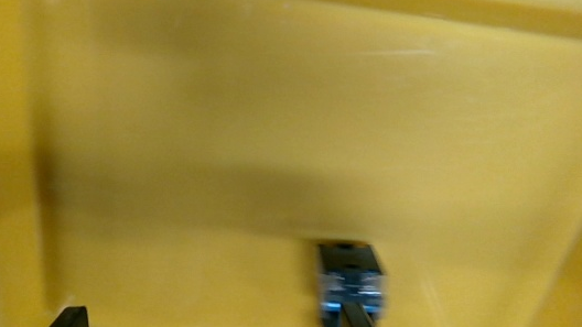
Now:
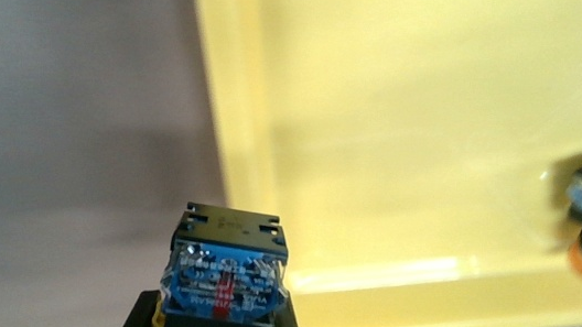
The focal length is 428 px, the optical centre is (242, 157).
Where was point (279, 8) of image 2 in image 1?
[42, 13]
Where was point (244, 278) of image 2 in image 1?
out of view
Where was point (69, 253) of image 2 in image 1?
out of view
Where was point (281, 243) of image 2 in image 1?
moved
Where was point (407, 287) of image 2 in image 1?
out of view
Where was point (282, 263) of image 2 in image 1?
moved
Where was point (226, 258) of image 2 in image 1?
out of view
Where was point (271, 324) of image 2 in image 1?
on the gripper
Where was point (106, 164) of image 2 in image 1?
out of view
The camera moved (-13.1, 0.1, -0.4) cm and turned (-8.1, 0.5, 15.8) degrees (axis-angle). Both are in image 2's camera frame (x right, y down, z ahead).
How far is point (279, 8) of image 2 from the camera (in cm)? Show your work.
Match in image 1: (42, 13)
Lens distortion: small
Corrected for the turn = (42, 13) rotated by (8.1, -0.5, -15.8) degrees = (-15, 7)
Parallax in x = -15 − 279 = -294 px
Pixels from centre = -15 − 242 = -257 px
Depth = (focal length × move right − pixels from centre × move ahead) / parallax = (428 × (-13.1) − (-257) × (-0.4)) / (-294) = (-5606.8 − 102.8) / (-294) = -5709.6 / (-294) = 19.4 cm
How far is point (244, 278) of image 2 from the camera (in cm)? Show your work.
Match in image 1: out of view, so can't triangulate
Depth by eye ≈ 12.2 cm
